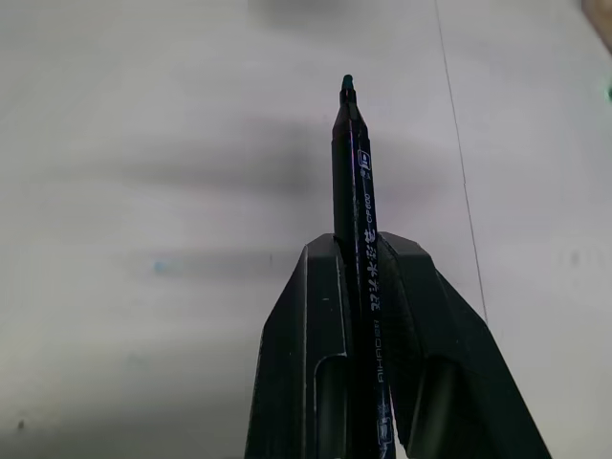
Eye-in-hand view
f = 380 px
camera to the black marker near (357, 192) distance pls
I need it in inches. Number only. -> 4
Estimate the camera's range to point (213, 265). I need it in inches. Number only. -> 7
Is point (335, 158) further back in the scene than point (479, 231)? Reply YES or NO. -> NO
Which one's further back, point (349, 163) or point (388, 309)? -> point (349, 163)
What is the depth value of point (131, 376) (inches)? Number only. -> 6
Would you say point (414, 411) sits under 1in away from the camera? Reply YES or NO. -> NO
